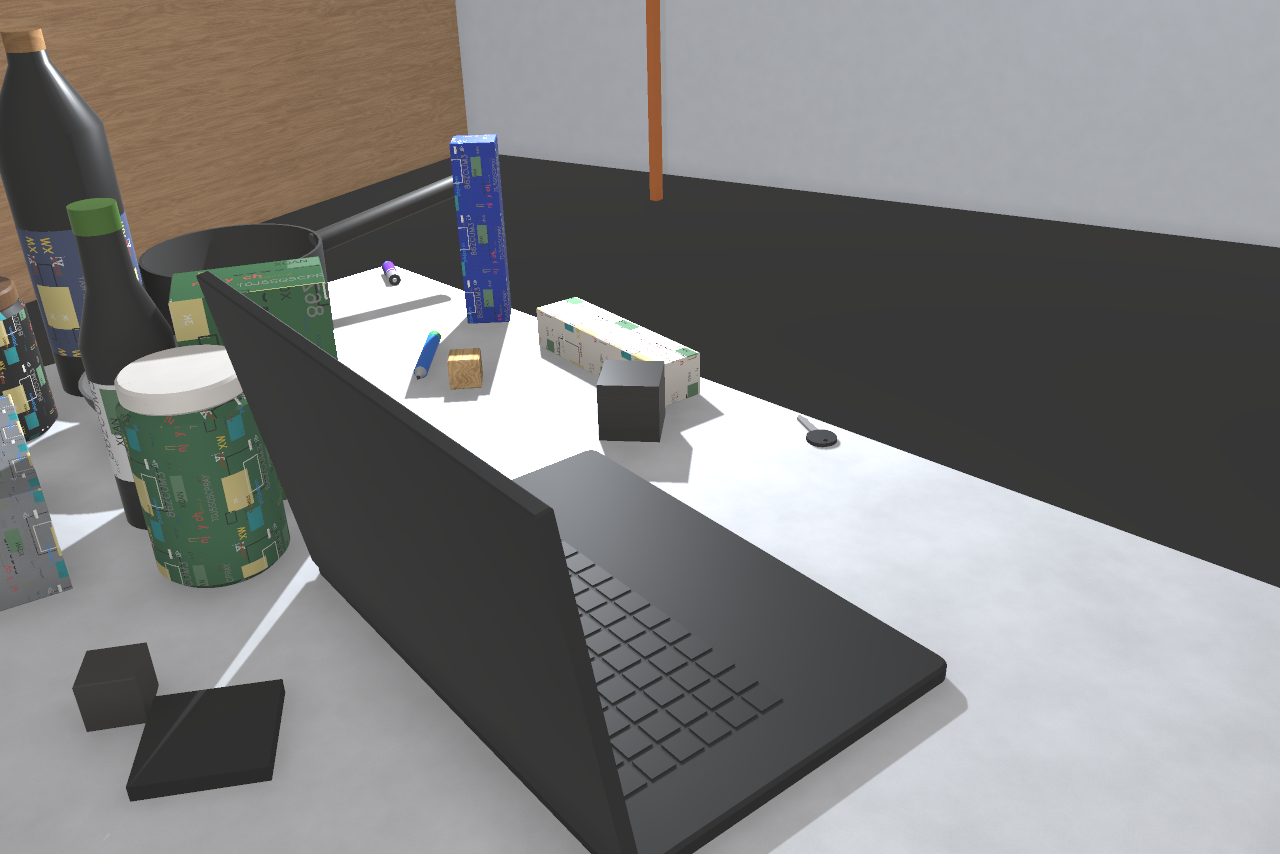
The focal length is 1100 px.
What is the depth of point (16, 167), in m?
0.902
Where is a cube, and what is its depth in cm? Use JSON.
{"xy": [465, 368], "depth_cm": 98.2}
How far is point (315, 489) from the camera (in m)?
0.629
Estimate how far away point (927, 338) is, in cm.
298.2
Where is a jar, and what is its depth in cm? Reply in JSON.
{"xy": [200, 468], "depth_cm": 68.0}
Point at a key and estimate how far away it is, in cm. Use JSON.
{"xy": [817, 434], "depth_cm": 88.9}
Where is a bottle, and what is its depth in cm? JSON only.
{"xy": [51, 177], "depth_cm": 90.7}
